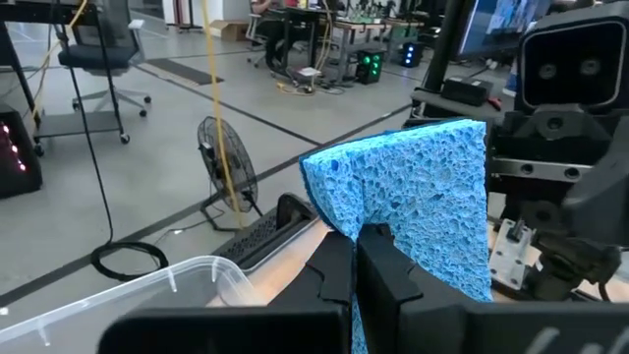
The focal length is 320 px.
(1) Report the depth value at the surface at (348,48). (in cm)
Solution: The camera is 464.1 cm from the surface at (348,48).
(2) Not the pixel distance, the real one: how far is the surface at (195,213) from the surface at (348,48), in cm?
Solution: Roughly 368.3 cm in a straight line.
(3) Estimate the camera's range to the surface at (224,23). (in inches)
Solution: It's 235.5 in away.
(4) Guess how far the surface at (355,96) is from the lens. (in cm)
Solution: 424.4 cm.
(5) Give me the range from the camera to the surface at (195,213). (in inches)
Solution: Its depth is about 73.5 in.
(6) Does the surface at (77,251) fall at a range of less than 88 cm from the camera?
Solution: No
